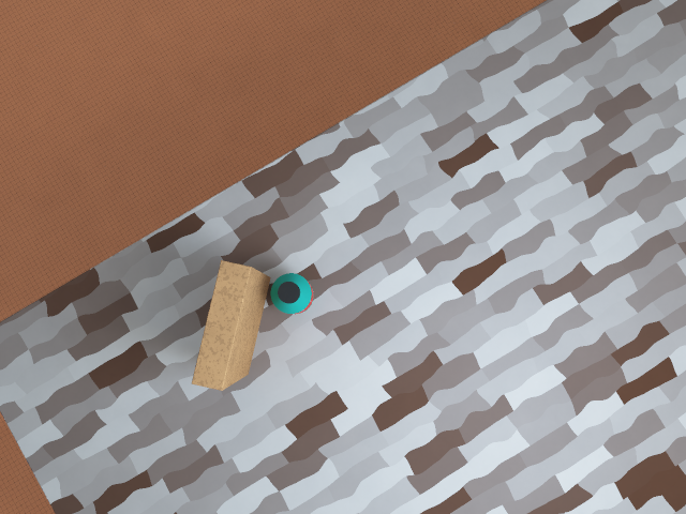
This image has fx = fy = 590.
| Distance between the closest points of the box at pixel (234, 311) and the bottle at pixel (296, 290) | 1.5 centimeters |
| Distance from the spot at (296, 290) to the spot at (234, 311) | 11.1 centimeters |
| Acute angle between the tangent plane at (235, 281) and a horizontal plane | 0° |
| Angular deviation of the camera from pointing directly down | 6° |
